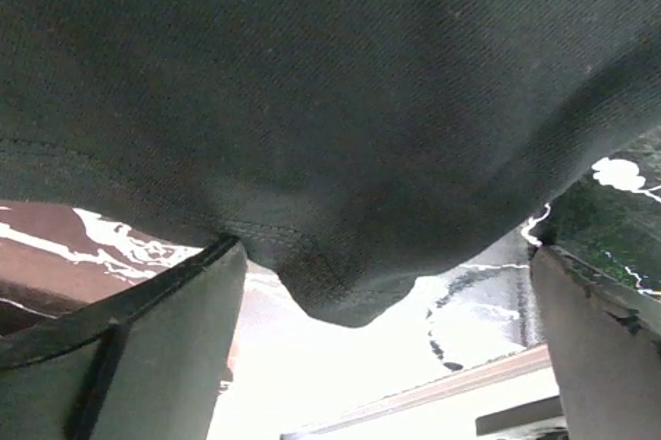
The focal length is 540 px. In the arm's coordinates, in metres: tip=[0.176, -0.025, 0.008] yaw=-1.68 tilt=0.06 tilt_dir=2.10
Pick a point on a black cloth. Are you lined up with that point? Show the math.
Black cloth: at (343, 57)
Spot straight below the gripper: (389, 254)
Error right in the image ~ -0.008 m
Error up in the image ~ 0.070 m
Image right, in the arm's axes = (cos(yaw), sin(yaw)) = (cos(-1.68), sin(-1.68)) = (-0.109, -0.994)
Image up, in the arm's axes = (-sin(yaw), cos(yaw)) = (0.994, -0.109)
Move = error right * image right + error up * image up = -0.008 * (-0.109, -0.994) + 0.070 * (0.994, -0.109) = (0.070, 0.000) m
Goal = tip + move = (0.176, -0.025) + (0.070, 0.000) = (0.246, -0.025) m
Distance to move = sqrt(0.070**2 + 0.000**2) = 0.070 m
Lined up (within 0.02 m)? 0.070 >= 0.02, so no
